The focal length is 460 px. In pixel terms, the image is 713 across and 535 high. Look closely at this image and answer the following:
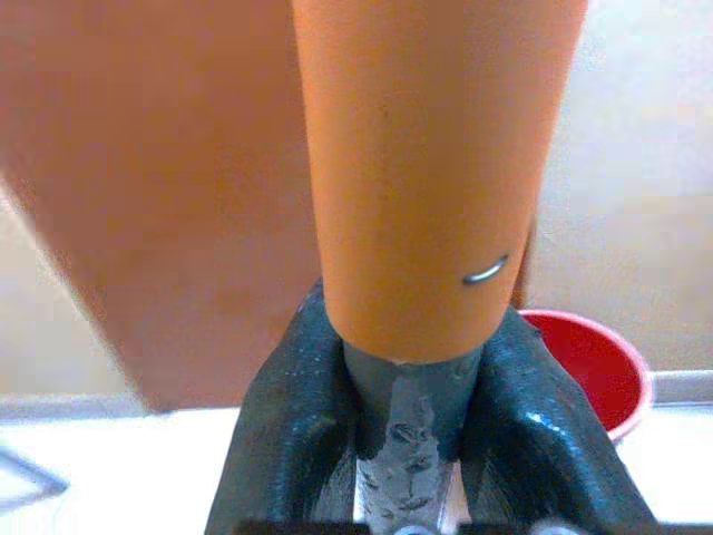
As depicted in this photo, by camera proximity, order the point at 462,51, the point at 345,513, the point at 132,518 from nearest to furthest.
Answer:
the point at 462,51 → the point at 345,513 → the point at 132,518

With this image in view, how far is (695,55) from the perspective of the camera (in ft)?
1.905

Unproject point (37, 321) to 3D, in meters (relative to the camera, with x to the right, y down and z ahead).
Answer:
(-0.663, 0.109, 0.926)

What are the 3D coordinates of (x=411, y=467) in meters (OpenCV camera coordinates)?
(0.008, 0.032, 0.073)

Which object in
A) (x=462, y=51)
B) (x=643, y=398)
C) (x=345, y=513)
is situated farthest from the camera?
(x=643, y=398)

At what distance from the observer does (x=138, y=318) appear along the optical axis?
2.981 feet

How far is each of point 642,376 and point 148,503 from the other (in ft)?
3.093

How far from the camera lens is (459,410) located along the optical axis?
67 mm

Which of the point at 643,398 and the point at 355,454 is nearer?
the point at 355,454

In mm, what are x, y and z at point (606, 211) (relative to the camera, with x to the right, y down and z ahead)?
(396, -92, 723)

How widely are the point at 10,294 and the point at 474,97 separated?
1.100m

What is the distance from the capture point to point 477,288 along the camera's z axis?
0.058m

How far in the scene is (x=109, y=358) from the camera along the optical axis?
97.8 cm

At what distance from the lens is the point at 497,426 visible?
0.062 m

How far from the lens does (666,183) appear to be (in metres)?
0.689

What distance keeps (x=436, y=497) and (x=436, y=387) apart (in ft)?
0.103

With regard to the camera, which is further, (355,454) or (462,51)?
(355,454)

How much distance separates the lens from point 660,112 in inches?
24.64

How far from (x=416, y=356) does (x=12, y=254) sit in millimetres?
1020

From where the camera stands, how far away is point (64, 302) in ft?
2.943

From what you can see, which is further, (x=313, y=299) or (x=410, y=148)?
(x=313, y=299)

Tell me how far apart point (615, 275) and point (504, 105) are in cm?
86.5
